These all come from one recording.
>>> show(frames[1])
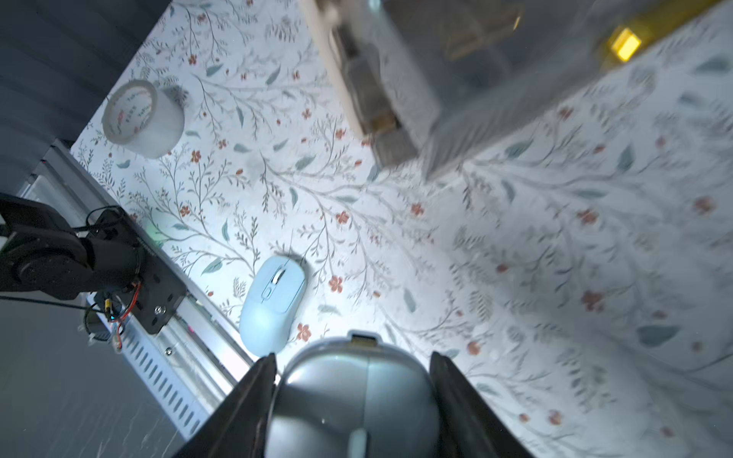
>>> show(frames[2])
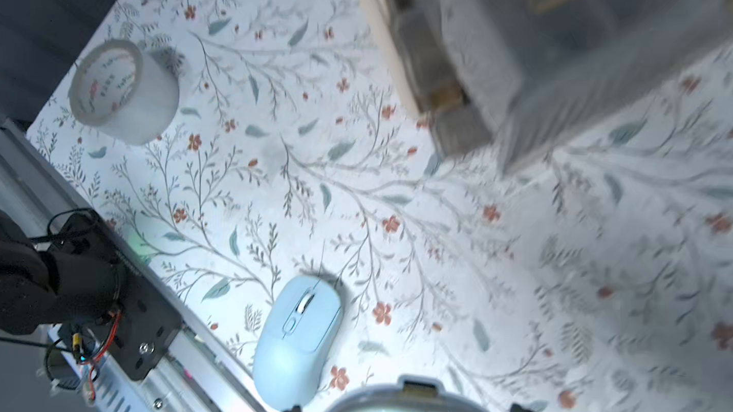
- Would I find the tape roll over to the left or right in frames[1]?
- Left
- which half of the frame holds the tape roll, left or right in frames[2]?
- Left
